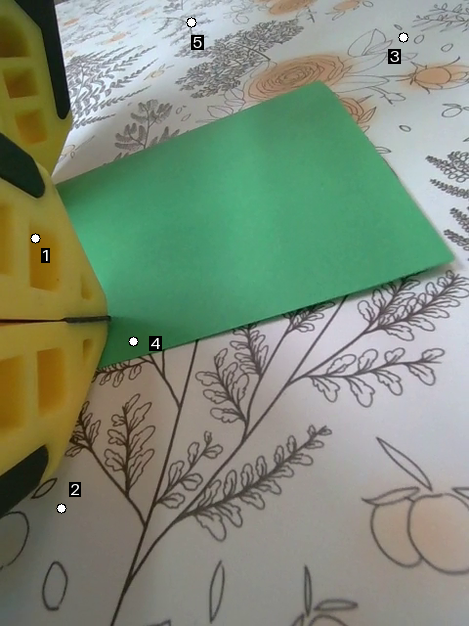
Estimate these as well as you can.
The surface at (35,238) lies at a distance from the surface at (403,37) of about 16.1 centimeters.
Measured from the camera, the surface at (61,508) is 6.6 centimeters away.
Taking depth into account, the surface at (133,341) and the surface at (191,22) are 26.5 centimeters apart.
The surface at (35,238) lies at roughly 6.8 centimeters from the camera.
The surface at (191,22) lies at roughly 25.5 centimeters from the camera.
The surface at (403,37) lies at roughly 14.8 centimeters from the camera.
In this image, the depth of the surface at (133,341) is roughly 8.6 centimeters.
